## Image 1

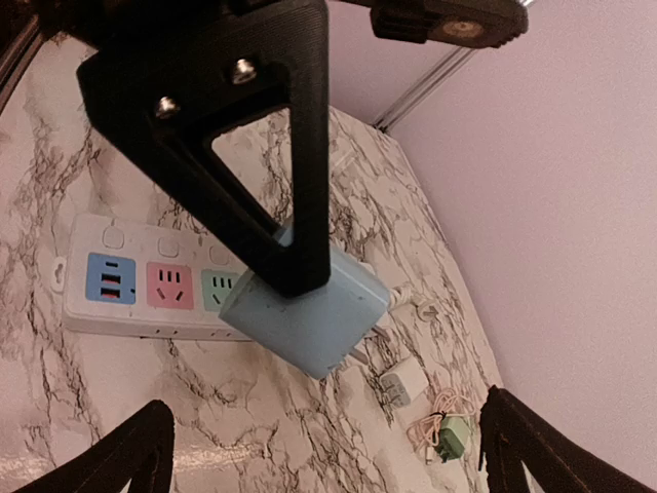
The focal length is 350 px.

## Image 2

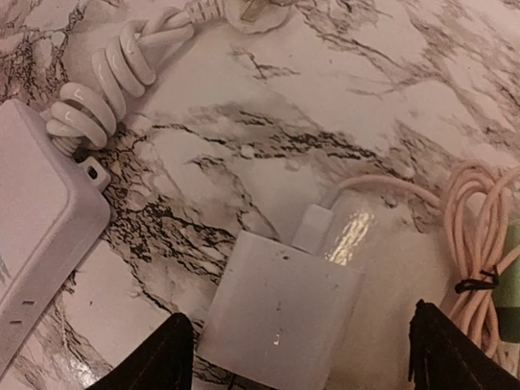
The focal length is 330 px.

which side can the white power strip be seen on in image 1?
Left
